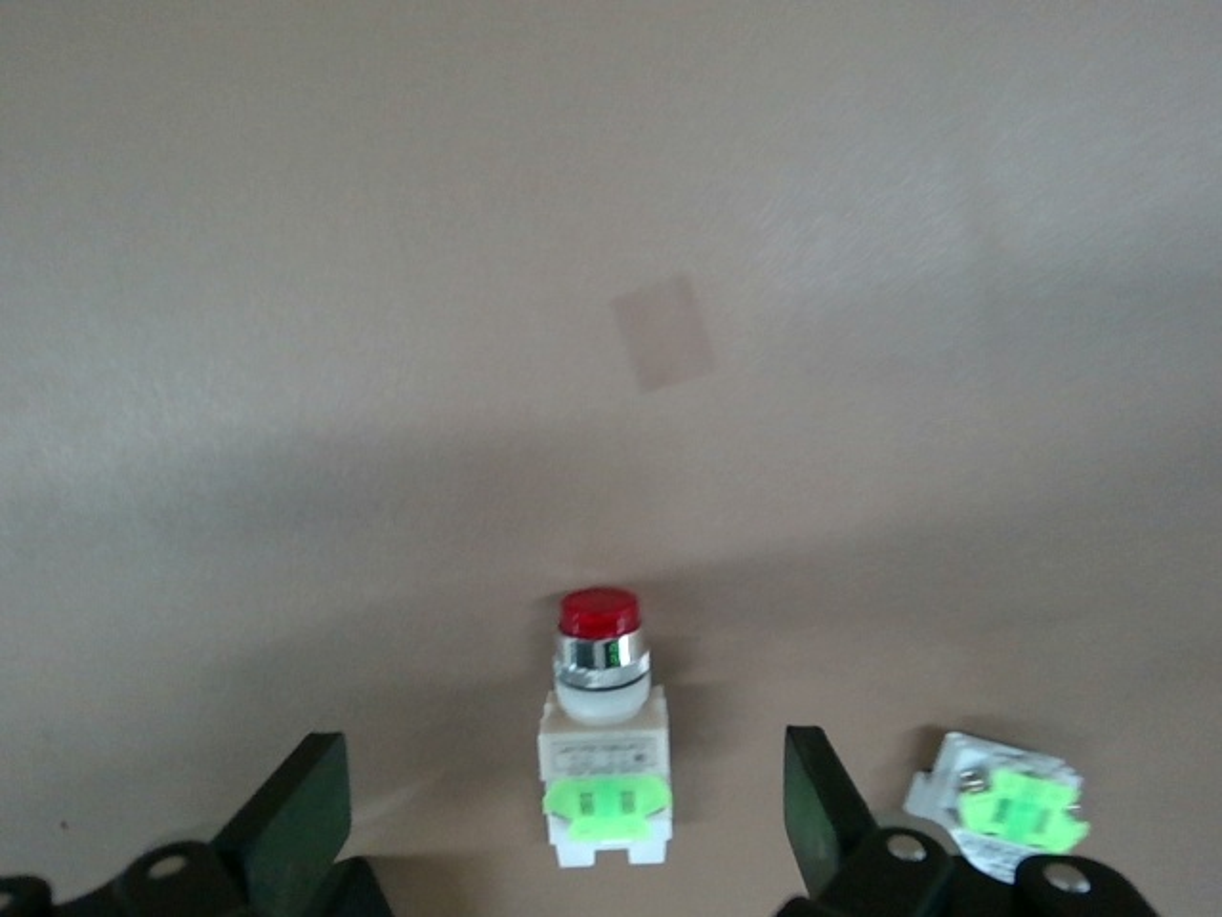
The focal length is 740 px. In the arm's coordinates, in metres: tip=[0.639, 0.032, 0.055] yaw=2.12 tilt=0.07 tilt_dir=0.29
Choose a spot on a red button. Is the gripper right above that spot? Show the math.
Red button: at (608, 738)
Going straight down, the gripper lands at: (582, 667)
Error right in the image ≈ 0.006 m
Error up in the image ≈ -0.020 m
Image right, in the arm's axes = (cos(yaw), sin(yaw)) = (cos(2.12), sin(2.12)) = (-0.522, 0.853)
Image up, in the arm's axes = (-sin(yaw), cos(yaw)) = (-0.853, -0.522)
Move = error right × image right + error up × image up = 0.006 × (-0.522, 0.853) + (-0.020) × (-0.853, -0.522) = (0.014, 0.016) m
New position = tip + move = (0.639, 0.032) + (0.014, 0.016) = (0.653, 0.048) m
Length of the move = √(0.014² + 0.016²) = 0.021 m
Lined up (within 0.02 m)? 0.021 ≥ 0.02, so no
